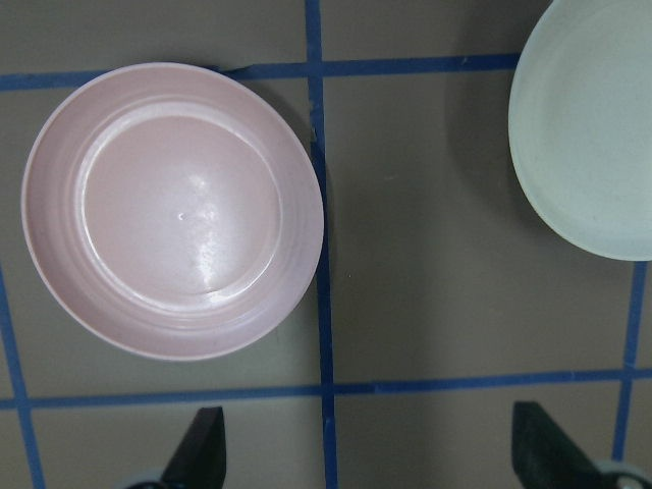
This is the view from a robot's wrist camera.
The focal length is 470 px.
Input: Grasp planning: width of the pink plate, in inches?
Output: 8.1 inches
